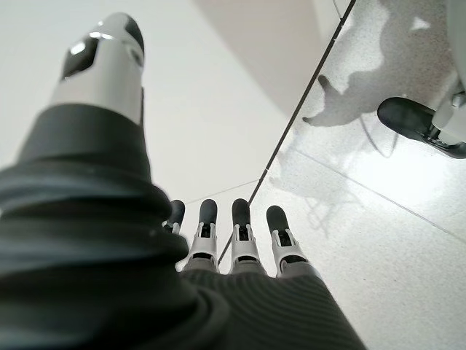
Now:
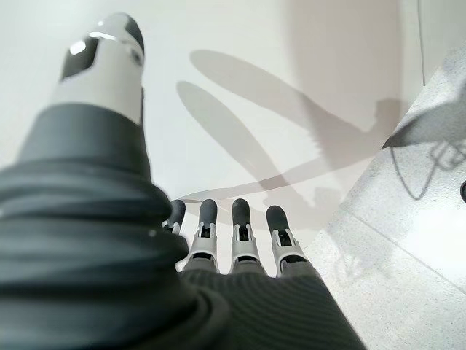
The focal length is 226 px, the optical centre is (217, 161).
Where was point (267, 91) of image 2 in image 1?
out of view
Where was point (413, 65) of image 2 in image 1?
out of view
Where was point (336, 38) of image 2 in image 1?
out of view
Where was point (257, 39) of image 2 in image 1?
out of view
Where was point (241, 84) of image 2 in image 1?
out of view
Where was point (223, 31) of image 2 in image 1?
out of view
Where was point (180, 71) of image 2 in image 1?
out of view
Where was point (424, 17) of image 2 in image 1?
out of view
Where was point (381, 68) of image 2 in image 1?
out of view
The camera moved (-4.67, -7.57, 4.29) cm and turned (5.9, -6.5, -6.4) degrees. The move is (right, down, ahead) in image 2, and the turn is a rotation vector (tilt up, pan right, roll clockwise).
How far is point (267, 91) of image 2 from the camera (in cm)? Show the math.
Match in image 1: out of view, so can't triangulate
Estimated depth ≈ 18.4 cm
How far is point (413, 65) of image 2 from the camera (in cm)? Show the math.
Match in image 1: out of view, so can't triangulate
Estimated depth ≈ 35.2 cm
